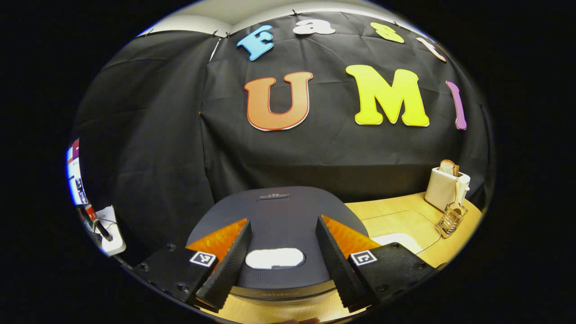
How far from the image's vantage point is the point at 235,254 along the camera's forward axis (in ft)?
0.268

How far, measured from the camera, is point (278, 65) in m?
0.495

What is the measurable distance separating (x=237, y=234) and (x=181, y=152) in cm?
64.3

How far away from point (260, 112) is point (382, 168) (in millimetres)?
529

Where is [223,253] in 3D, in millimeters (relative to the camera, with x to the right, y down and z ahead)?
(-45, 73, 75)

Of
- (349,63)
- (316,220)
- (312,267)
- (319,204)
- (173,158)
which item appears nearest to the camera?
(312,267)

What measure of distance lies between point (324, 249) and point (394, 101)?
55.2 centimetres

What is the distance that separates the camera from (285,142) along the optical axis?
0.519 m

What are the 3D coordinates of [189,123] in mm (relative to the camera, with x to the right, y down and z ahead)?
(-483, -222, 560)

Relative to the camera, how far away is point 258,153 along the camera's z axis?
0.548 metres

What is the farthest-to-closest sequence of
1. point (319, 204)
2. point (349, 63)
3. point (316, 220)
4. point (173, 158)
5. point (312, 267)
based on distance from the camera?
point (173, 158)
point (349, 63)
point (319, 204)
point (316, 220)
point (312, 267)

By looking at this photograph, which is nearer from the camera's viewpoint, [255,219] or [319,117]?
[255,219]

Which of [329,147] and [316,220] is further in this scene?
[329,147]

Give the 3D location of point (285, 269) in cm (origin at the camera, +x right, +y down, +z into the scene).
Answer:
(-0.2, 9.9, 8.7)

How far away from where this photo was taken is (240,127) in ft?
1.810

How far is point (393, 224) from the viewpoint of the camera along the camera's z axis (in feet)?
0.977

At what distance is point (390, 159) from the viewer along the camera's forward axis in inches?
16.71

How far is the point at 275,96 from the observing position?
1.672 feet

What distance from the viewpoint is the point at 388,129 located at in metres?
0.404

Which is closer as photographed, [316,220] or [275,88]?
[316,220]

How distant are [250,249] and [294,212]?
0.084 m

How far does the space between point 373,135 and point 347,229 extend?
17.51 inches

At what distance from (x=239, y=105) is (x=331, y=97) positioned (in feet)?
1.273
